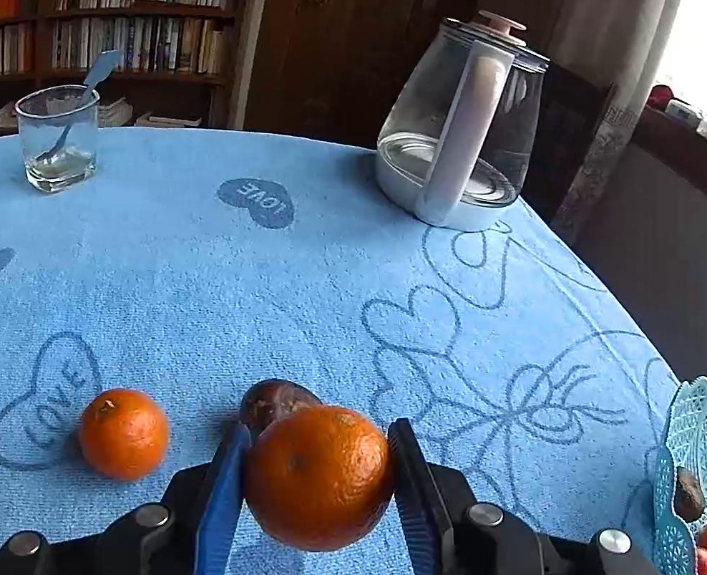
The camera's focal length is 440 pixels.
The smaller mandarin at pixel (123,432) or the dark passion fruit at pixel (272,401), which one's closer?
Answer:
The smaller mandarin.
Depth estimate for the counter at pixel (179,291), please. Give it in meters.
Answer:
0.25 m.
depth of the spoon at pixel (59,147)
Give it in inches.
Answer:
11 in.
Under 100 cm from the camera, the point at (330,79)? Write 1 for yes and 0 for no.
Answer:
0
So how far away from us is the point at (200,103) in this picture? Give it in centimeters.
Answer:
155 cm.
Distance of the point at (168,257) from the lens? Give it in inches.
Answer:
11 in.
